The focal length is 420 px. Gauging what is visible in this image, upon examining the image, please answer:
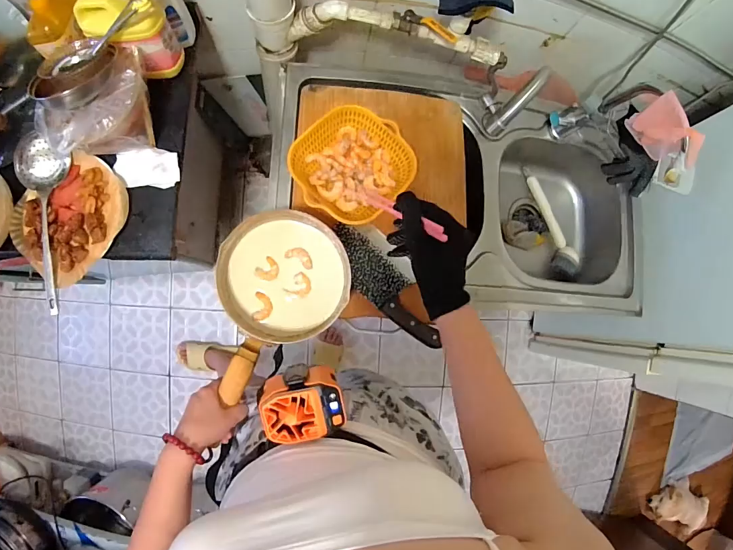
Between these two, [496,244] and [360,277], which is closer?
[360,277]

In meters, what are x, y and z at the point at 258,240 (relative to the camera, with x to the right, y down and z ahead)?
(-0.156, -0.051, 0.587)

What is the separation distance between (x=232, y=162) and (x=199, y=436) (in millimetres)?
1025

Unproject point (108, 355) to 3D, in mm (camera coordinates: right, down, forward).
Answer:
(-929, 294, 1273)

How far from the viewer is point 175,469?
1.270ft

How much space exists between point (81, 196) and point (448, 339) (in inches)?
24.97

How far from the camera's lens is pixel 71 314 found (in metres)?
1.271

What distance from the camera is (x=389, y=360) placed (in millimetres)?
1410

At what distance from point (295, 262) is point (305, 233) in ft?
0.149

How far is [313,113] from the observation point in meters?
0.656

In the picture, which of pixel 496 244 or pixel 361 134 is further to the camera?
pixel 496 244

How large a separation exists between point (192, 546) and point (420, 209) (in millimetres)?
395

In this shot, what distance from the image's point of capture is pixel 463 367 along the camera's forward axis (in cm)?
45.6

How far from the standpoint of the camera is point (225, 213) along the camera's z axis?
1.225 metres

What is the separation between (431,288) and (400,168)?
241mm

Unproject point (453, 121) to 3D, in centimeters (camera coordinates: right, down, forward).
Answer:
(16.1, -26.7, 68.5)

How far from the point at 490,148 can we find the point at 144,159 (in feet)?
2.030

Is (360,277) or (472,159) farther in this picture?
(472,159)

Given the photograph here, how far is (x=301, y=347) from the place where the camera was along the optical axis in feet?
4.565

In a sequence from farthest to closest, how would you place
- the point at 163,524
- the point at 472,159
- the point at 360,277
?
the point at 472,159, the point at 360,277, the point at 163,524

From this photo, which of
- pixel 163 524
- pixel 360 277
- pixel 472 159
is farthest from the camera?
pixel 472 159

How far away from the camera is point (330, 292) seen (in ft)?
1.971

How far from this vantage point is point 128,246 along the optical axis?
62.5 cm
